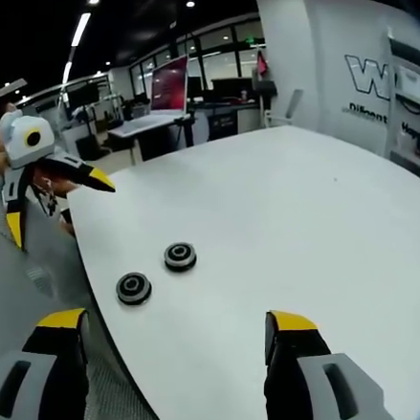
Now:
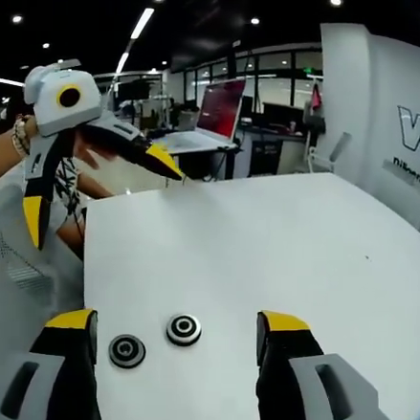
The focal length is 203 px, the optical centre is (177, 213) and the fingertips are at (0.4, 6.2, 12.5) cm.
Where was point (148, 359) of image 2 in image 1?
[154, 292]
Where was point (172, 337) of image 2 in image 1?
[170, 263]
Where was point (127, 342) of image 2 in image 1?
[133, 278]
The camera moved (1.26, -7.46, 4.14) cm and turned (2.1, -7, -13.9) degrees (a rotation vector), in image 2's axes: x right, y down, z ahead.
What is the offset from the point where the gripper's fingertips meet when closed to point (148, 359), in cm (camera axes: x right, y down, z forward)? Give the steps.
Match in image 1: (154, 292)
Lens distortion: too large to triangulate
Depth by eye ≈ 19.7 cm
Right of the camera ≈ -3.5 cm
Down from the camera ≈ 17.6 cm
From the fingertips = (right, down, depth) - fingertips = (-3.5, 17.6, 19.7) - (0.4, 6.2, 12.5) = (-3.9, 11.4, 7.2) cm
Is that point where the fingertips would close? no
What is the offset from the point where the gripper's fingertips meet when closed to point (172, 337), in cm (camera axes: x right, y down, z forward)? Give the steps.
Match in image 1: (170, 263)
Lens distortion: too large to triangulate
Depth by eye ≈ 21.2 cm
Right of the camera ≈ -0.6 cm
Down from the camera ≈ 14.9 cm
From the fingertips = (right, down, depth) - fingertips = (-0.6, 14.9, 21.2) - (0.4, 6.2, 12.5) = (-1.0, 8.7, 8.7) cm
Is that point where the fingertips would close? no
